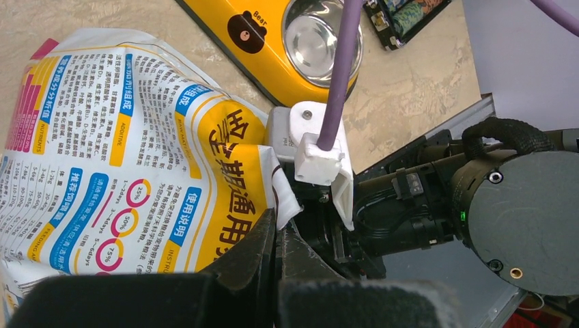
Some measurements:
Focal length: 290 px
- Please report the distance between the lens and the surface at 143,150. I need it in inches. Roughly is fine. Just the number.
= 8
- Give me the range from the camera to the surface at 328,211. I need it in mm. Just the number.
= 190
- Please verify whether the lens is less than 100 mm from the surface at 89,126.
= nope
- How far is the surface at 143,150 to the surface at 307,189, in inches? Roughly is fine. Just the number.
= 5
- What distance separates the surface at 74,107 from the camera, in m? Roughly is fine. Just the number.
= 0.22
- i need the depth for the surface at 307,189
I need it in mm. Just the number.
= 179
